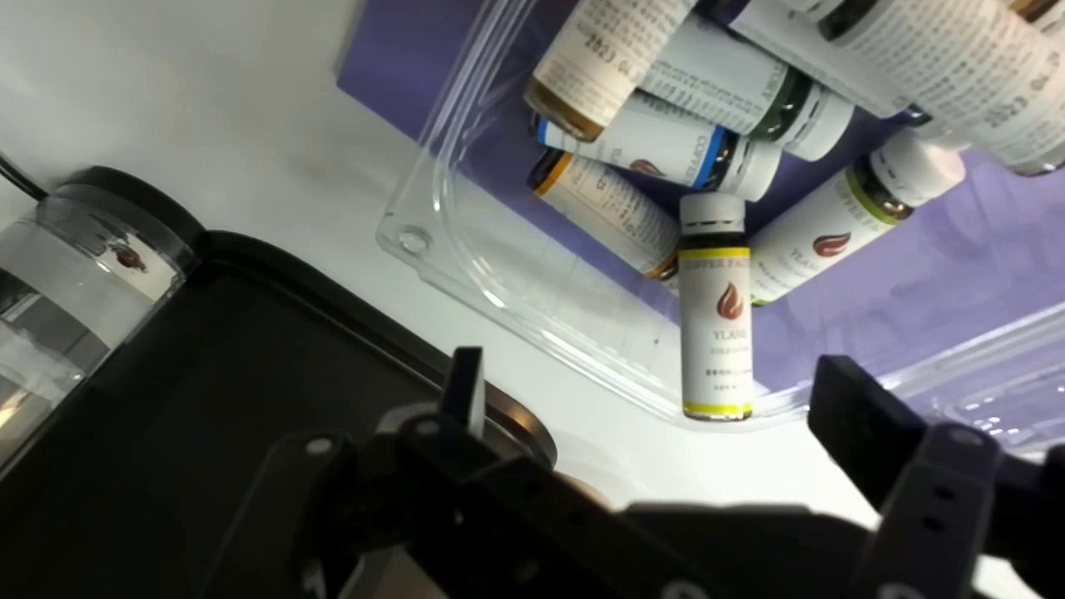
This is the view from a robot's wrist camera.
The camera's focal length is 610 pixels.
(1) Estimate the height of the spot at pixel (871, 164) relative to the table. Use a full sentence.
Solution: Measured up from the table, the spot at pixel (871, 164) is at 1.6 cm.
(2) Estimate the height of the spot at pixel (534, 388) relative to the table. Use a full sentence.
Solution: Measured up from the table, the spot at pixel (534, 388) is at 0.0 cm.
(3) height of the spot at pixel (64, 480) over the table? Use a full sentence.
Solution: Measured up from the table, the spot at pixel (64, 480) is at 13.6 cm.
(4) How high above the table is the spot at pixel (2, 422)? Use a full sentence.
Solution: Relative to the table, the height of the spot at pixel (2, 422) is 12.6 cm.
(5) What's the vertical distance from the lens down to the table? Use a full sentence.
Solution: The lens's height over the table is 19.2 cm.
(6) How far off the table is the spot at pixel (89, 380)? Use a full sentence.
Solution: Measured up from the table, the spot at pixel (89, 380) is at 9.3 cm.
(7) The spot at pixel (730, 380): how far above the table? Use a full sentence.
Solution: Measured up from the table, the spot at pixel (730, 380) is at 6.2 cm.
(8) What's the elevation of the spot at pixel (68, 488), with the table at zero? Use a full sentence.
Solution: Measured up from the table, the spot at pixel (68, 488) is at 13.9 cm.
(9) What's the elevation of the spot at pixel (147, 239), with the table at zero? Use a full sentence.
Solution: The spot at pixel (147, 239) is 2.3 cm above the table.
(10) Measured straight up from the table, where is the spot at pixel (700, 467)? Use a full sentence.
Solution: Measured up from the table, the spot at pixel (700, 467) is at 0.0 cm.
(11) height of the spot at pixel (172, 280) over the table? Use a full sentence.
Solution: The spot at pixel (172, 280) is 3.0 cm above the table.
